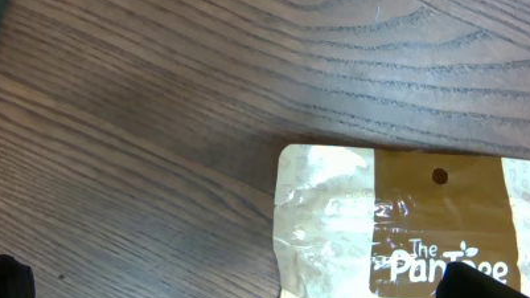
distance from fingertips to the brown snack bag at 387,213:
12 centimetres.
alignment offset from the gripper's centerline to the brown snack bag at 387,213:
Right: 7 centimetres, down: 4 centimetres.
